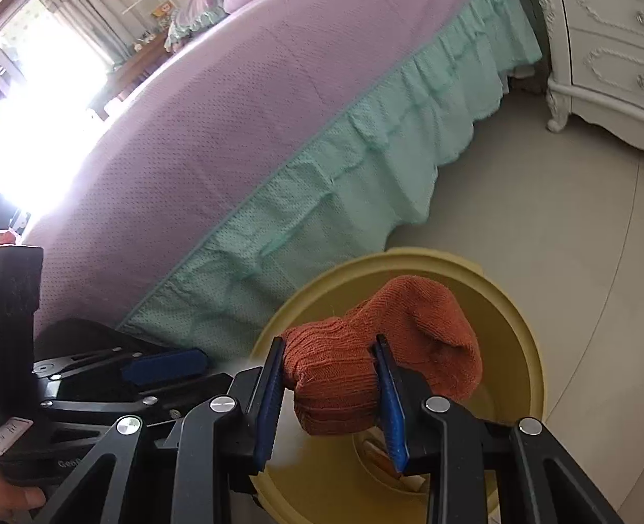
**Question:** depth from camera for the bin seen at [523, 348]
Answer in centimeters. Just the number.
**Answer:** 21.2

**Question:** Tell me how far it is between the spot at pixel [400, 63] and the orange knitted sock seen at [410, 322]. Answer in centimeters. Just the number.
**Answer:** 38.9

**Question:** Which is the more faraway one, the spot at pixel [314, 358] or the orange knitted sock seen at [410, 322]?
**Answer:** orange knitted sock seen at [410, 322]

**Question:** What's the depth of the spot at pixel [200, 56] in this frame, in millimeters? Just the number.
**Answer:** 275

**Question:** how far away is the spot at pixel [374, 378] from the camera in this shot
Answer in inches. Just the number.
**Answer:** 3.8

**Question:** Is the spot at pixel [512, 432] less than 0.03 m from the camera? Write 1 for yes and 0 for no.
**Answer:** 0

